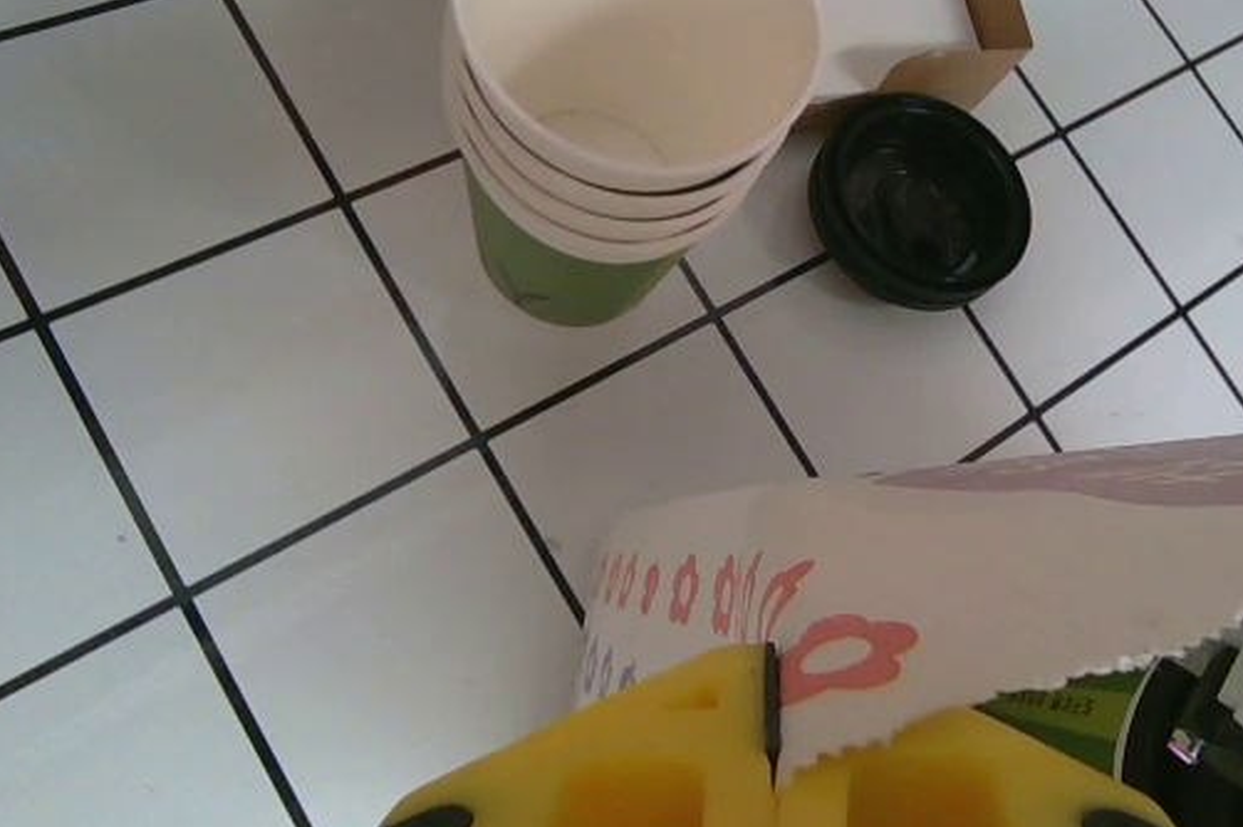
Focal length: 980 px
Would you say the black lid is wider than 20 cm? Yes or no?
No.
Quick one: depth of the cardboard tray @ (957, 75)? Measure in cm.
39.9 cm.
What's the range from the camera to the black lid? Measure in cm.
40.4 cm.
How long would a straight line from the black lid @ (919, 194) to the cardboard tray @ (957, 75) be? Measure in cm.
5.0 cm.
